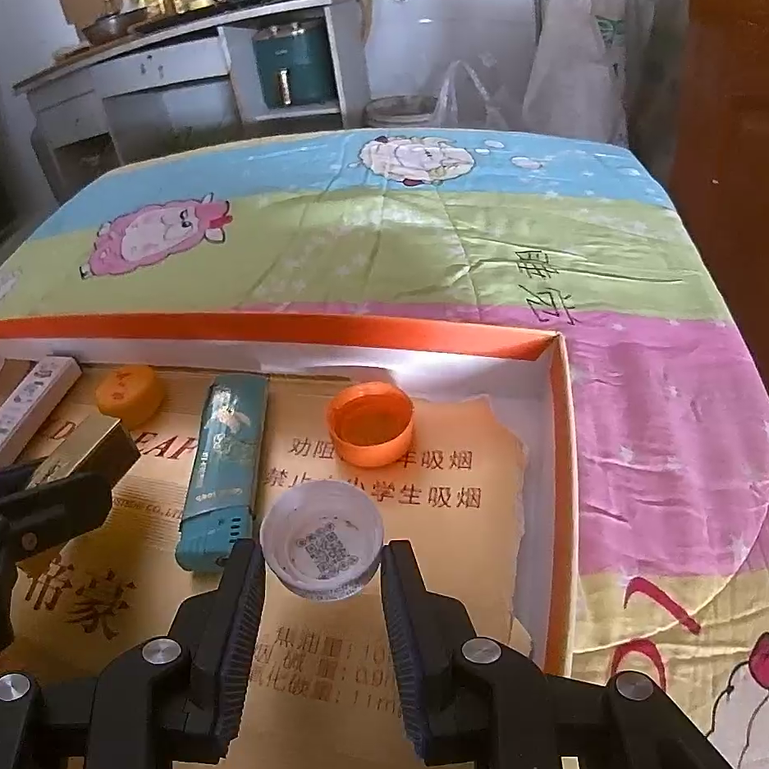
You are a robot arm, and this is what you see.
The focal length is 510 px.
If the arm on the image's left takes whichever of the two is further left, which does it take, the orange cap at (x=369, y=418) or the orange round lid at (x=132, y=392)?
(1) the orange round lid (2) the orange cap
1
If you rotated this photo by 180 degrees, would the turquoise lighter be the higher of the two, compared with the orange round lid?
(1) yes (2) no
1
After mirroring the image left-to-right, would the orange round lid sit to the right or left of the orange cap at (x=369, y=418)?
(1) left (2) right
2
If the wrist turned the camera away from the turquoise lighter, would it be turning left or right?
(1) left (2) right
2
